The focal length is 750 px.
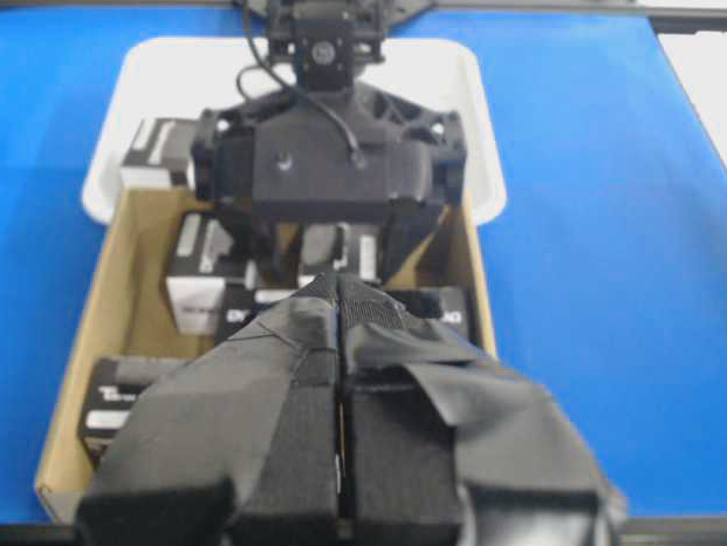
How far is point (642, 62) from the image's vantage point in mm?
687

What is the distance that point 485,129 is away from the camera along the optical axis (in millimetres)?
559

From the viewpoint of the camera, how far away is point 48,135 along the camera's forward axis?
0.585m

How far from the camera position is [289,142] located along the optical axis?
13.88 inches

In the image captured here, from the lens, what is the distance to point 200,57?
617 millimetres

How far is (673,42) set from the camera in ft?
2.489

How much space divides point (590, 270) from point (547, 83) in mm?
220

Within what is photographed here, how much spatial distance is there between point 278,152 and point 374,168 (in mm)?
46

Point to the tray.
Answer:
(470,121)

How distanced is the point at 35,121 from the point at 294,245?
0.277 metres

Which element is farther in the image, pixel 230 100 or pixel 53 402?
pixel 230 100

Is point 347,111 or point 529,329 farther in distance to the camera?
point 529,329

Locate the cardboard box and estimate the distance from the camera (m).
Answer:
(83, 343), 0.372 m

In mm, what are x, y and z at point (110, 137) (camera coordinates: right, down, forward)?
(-182, -98, 533)

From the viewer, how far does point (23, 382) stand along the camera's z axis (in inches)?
17.01

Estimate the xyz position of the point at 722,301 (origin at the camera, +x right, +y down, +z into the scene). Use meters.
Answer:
(0.238, 0.019, 0.497)

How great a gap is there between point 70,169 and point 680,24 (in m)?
0.595

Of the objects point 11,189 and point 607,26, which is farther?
point 607,26

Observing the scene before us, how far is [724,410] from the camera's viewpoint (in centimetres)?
44.0
